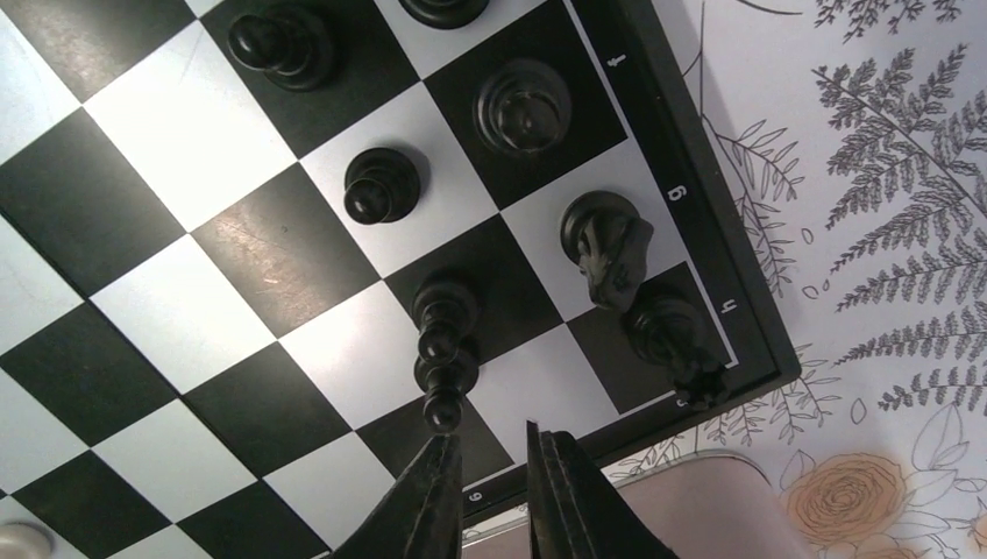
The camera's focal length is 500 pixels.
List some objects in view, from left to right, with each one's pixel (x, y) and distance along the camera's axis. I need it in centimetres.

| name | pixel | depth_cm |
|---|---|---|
| chessboard | [212, 270] | 11.5 |
| black chess pawn | [291, 44] | 8.4 |
| black chess pawn | [382, 185] | 8.9 |
| black chess pawn | [445, 312] | 10.7 |
| black chess pawn | [525, 107] | 7.3 |
| black chess pawn | [604, 234] | 9.6 |
| black chess pawn | [666, 331] | 11.0 |
| pink case | [716, 504] | 13.9 |

